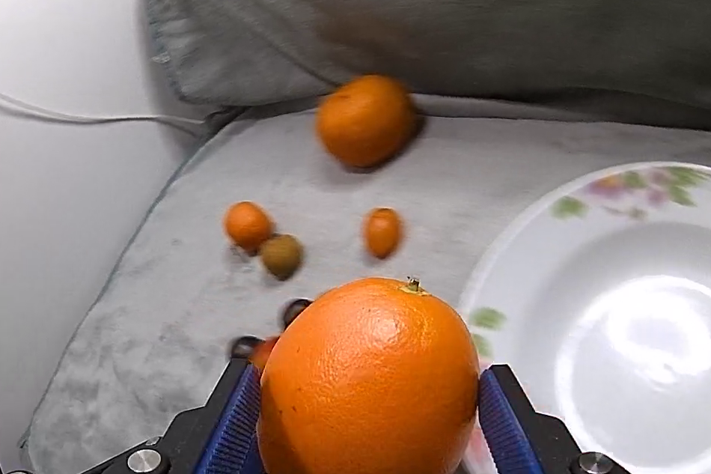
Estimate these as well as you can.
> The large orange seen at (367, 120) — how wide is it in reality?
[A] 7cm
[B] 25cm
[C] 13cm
A
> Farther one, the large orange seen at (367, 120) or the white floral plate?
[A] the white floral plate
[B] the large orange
B
